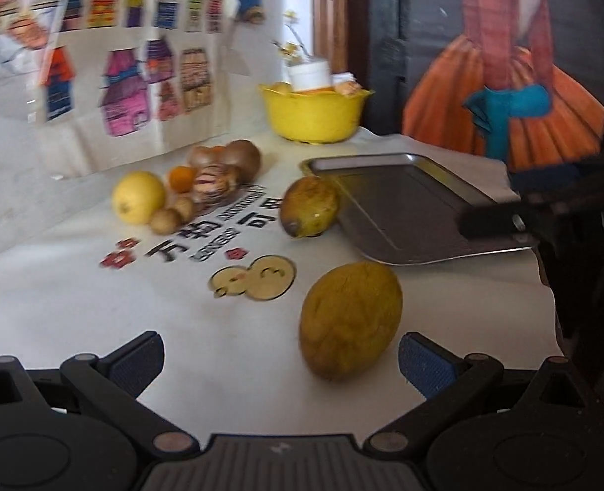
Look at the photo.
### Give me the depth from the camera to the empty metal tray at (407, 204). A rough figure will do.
Around 17 inches.

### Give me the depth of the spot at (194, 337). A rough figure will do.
Around 9 inches.

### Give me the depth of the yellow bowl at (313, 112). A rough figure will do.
Around 24 inches.

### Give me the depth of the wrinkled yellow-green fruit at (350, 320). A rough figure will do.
Around 7 inches.

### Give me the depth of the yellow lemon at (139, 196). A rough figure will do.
Around 13 inches.

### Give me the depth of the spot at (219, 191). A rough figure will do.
Around 15 inches.

